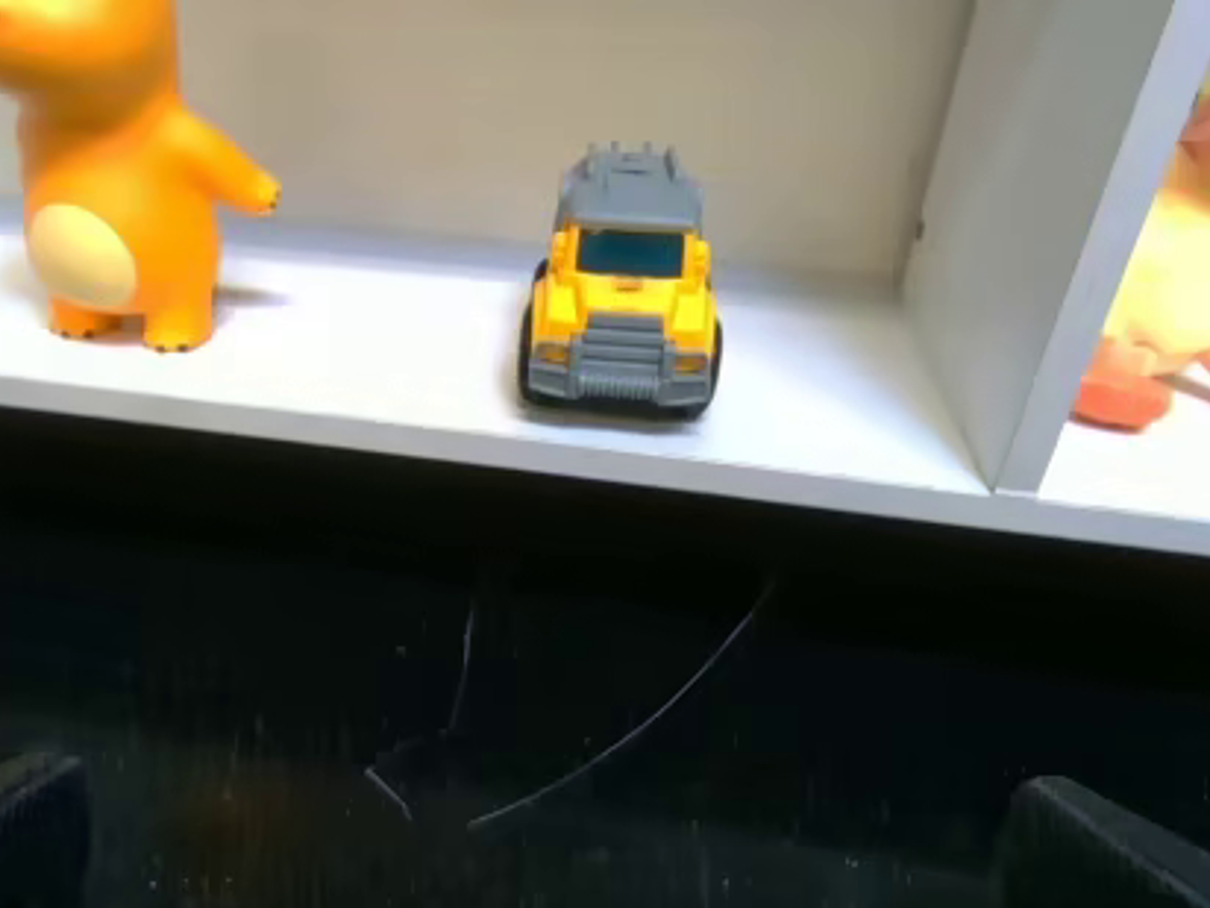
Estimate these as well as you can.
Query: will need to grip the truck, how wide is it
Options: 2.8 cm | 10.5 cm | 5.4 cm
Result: 5.4 cm
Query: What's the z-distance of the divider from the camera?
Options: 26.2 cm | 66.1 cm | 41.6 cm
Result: 26.2 cm
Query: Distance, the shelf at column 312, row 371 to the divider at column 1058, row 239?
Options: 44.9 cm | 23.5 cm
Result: 23.5 cm
